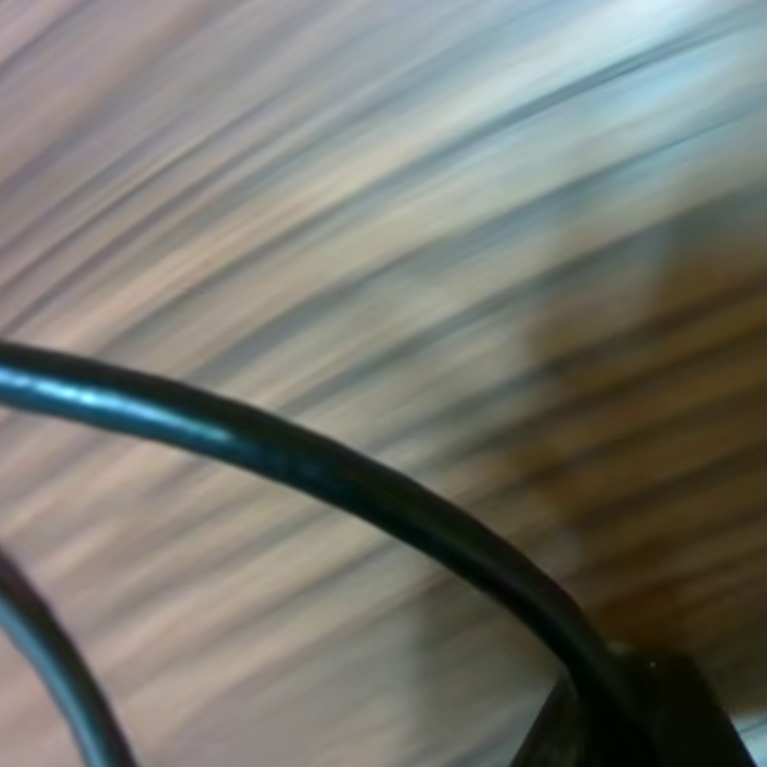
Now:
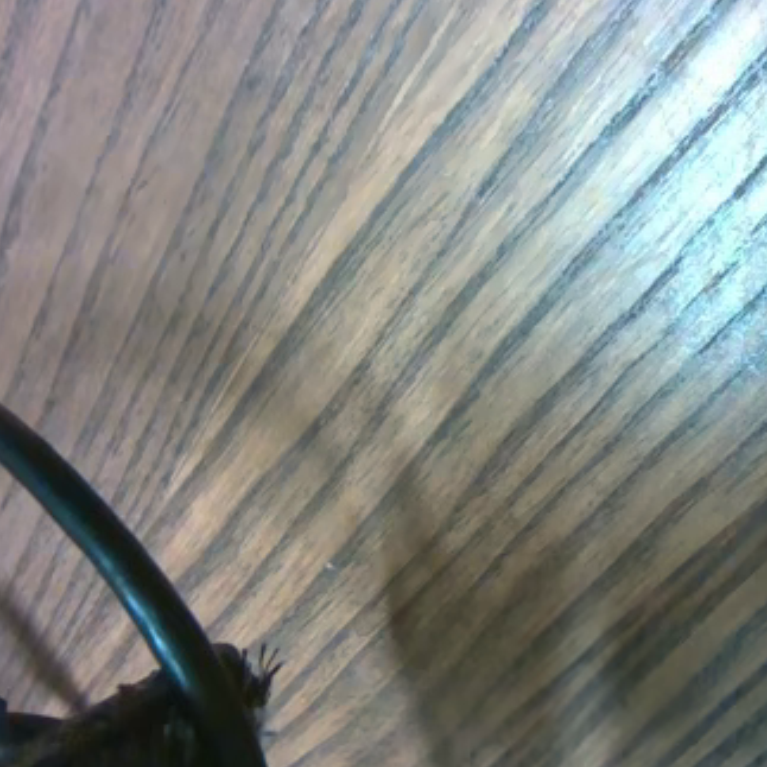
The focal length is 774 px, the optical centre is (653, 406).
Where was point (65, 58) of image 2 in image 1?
out of view
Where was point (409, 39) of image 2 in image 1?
out of view
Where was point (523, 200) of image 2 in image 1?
out of view
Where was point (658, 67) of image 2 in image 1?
out of view
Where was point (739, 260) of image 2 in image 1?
out of view
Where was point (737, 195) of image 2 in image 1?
out of view
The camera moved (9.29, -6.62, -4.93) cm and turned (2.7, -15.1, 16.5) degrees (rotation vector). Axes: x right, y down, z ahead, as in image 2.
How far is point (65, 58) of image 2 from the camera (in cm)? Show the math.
Same point in image 1: out of view, so can't triangulate
Depth ≈ 11.7 cm
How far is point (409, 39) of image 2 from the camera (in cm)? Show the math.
Same point in image 1: out of view, so can't triangulate
Depth ≈ 10.1 cm
